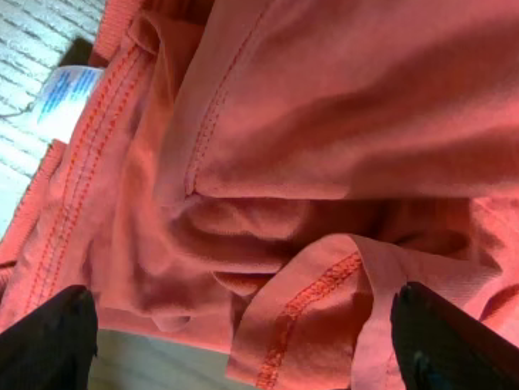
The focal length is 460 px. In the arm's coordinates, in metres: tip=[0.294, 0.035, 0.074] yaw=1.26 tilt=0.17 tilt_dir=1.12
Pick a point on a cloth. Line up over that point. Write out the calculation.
Cloth: at (370, 124)
Where the gripper would land: (214, 183)
Error right in the image ~ 0.049 m
Error up in the image ~ 0.014 m
Image right, in the arm's axes = (cos(yaw), sin(yaw)) = (cos(1.26), sin(1.26)) = (0.306, 0.952)
Image up, in the arm's axes = (-sin(yaw), cos(yaw)) = (-0.952, 0.306)
Move = error right * image right + error up * image up = 0.049 * (0.306, 0.952) + 0.014 * (-0.952, 0.306) = (0.002, 0.051) m
Target = tip + move = (0.294, 0.035) + (0.002, 0.051) = (0.296, 0.086) m
Distance to move = sqrt(0.002**2 + 0.051**2) = 0.051 m
Lined up before moving (within 0.02 m)? 0.051 >= 0.02, so no
